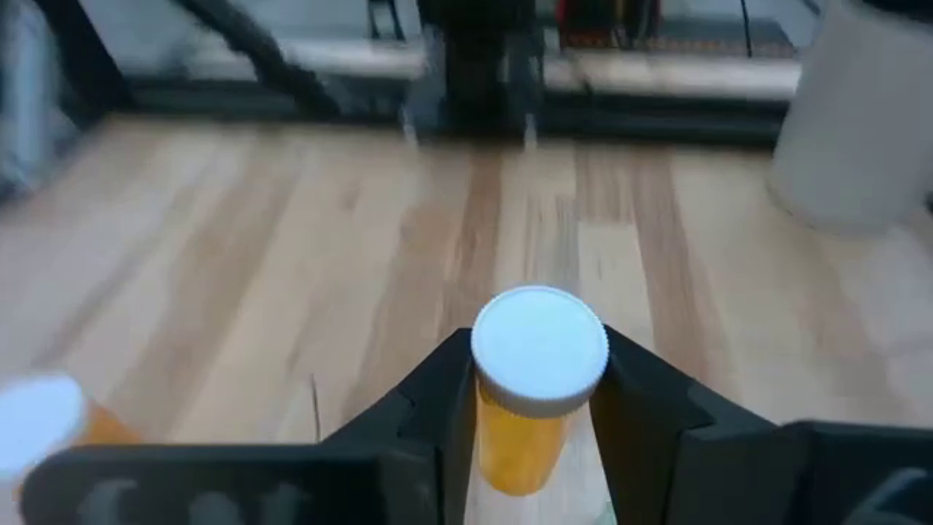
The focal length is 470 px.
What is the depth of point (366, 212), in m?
0.374
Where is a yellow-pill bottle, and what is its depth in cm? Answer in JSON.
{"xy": [540, 333], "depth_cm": 9.3}
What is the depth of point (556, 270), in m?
0.335
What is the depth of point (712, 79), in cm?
51.4
